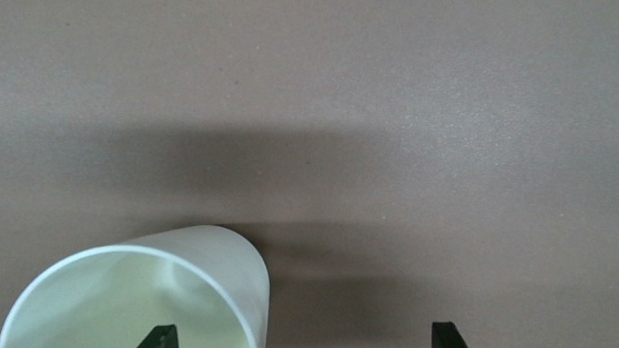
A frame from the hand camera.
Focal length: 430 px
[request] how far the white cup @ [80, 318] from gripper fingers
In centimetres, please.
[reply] Around 7.9 cm, I'd say.
